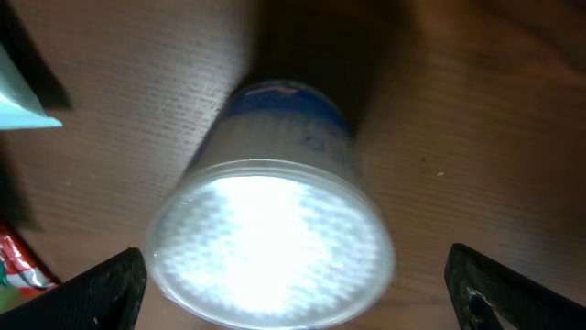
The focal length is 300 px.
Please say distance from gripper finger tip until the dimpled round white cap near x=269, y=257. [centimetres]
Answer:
0.9 cm
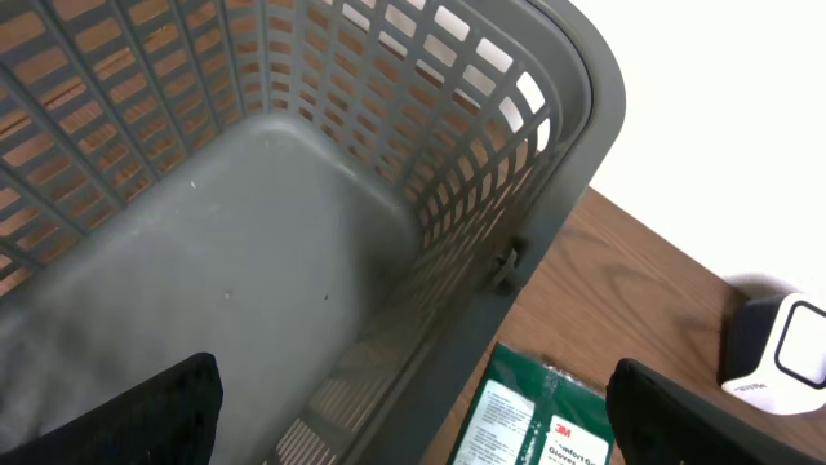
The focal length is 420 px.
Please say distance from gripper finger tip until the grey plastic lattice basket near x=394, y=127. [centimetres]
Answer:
32.0 cm
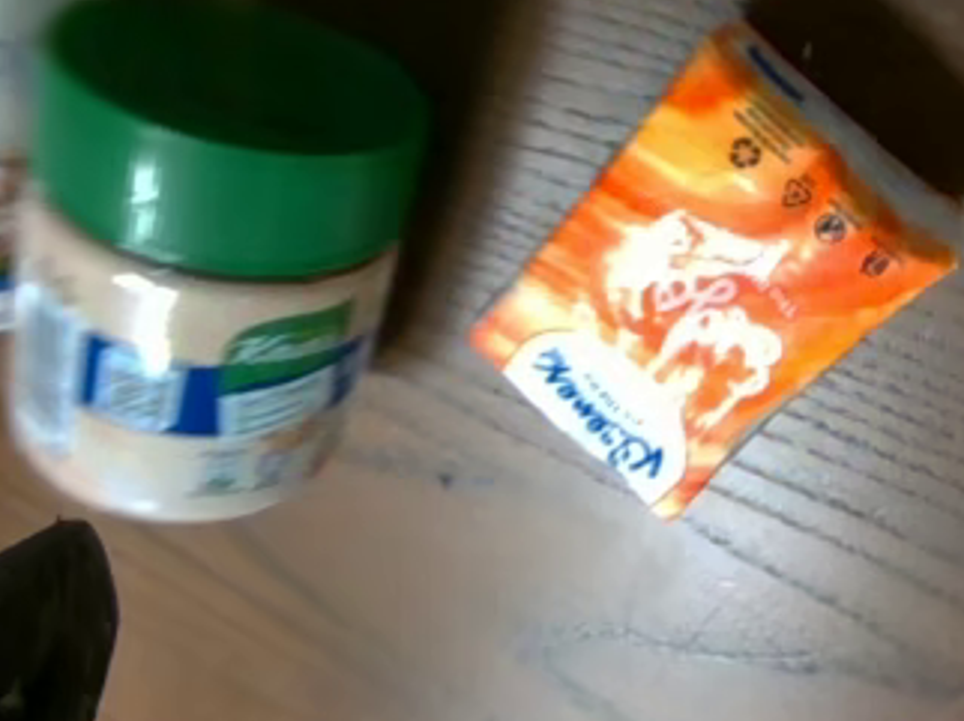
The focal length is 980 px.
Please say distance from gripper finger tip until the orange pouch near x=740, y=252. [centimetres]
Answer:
6.9 cm
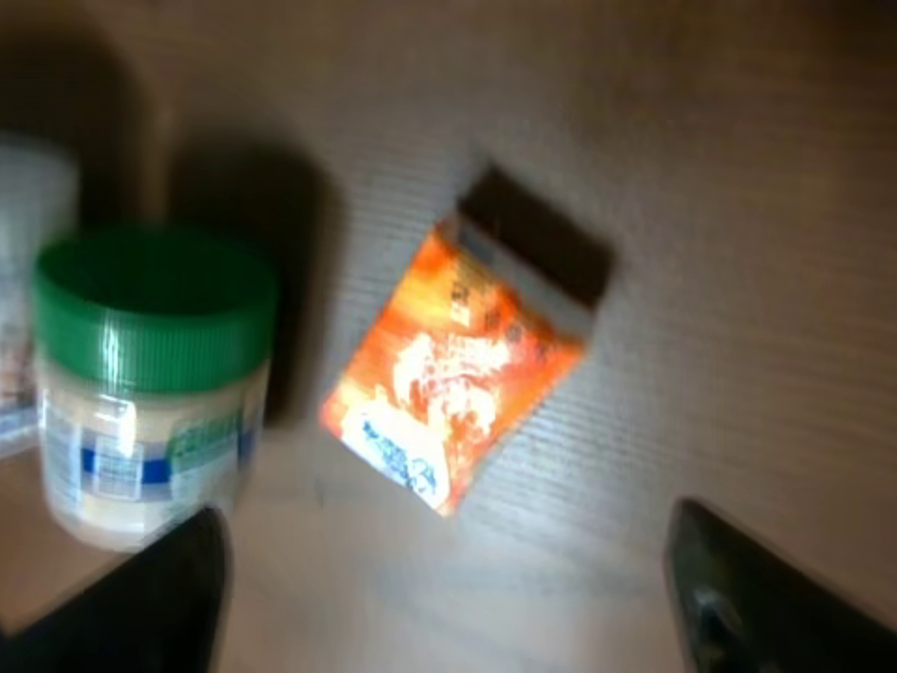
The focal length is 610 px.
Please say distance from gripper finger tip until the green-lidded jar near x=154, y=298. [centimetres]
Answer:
10.8 cm
